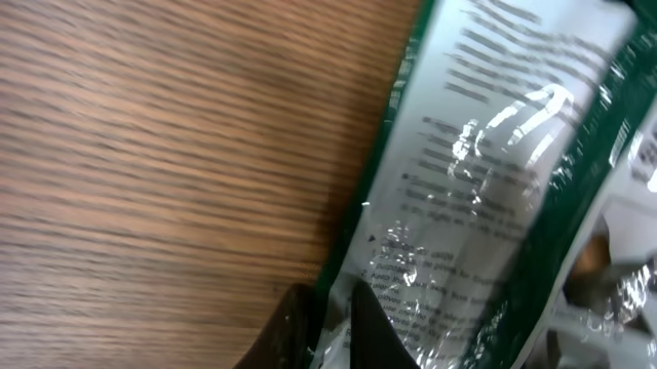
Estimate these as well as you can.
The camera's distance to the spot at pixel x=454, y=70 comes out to nine centimetres.
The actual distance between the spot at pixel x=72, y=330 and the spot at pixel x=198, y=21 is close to nine centimetres.
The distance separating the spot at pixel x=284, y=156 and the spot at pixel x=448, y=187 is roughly five centimetres.
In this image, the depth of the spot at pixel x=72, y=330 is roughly nine centimetres.
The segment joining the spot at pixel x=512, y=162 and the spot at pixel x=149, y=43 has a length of ten centimetres.
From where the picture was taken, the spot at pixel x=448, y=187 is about ten centimetres away.
